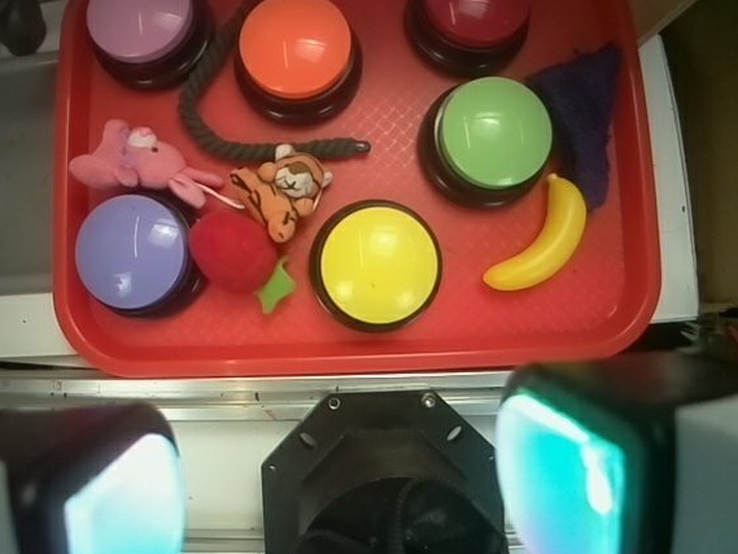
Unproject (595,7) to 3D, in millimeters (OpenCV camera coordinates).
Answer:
(174, -206, 316)

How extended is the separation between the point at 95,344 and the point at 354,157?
0.692 feet

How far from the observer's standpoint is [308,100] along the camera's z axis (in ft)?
0.878

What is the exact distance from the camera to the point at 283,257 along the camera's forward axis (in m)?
0.281

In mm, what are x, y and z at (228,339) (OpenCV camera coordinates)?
(-93, 41, 279)

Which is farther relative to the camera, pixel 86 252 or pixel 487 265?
pixel 487 265

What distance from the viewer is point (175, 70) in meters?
0.273

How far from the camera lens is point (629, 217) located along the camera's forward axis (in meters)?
0.306

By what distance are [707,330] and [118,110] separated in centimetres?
46.1

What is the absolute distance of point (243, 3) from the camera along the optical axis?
283 mm

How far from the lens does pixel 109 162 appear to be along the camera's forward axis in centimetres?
25.0

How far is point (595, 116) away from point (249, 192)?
0.236 meters

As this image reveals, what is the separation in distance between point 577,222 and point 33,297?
37.3 cm

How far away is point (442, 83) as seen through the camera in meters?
0.302

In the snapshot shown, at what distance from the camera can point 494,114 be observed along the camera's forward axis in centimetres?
26.9

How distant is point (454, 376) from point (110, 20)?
0.326 m

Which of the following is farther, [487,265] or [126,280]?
[487,265]

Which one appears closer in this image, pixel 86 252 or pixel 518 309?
pixel 86 252

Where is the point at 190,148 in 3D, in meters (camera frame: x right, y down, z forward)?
(-0.122, -0.088, 0.283)

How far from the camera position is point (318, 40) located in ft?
0.850

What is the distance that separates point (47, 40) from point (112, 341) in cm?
23.1
